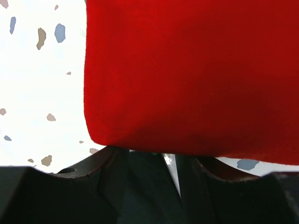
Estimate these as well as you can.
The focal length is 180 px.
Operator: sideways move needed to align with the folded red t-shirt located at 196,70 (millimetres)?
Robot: Right by 25 mm.
